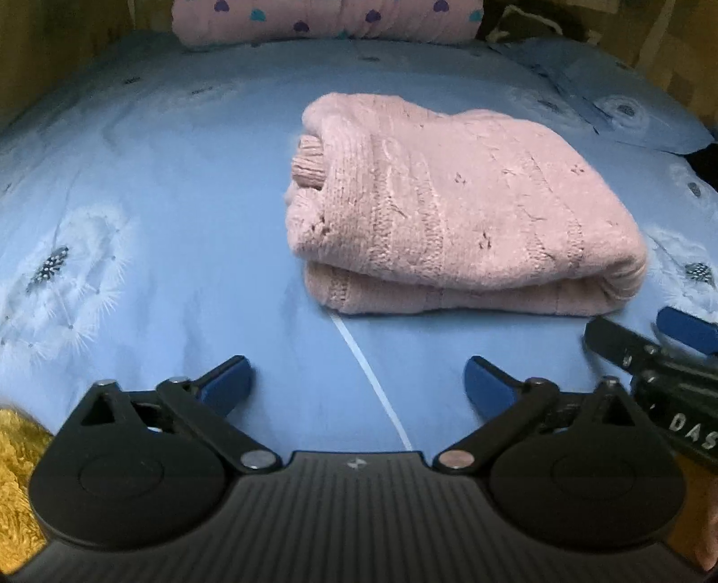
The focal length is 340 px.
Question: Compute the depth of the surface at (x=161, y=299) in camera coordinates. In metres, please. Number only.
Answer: 0.183

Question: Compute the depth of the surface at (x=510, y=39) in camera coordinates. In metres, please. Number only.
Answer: 0.847

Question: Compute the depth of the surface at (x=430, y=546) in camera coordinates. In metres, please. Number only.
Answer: 0.038

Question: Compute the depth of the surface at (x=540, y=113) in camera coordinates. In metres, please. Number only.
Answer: 0.436

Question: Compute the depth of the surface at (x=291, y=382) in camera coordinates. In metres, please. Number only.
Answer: 0.153

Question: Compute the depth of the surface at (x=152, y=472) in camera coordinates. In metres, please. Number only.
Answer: 0.048

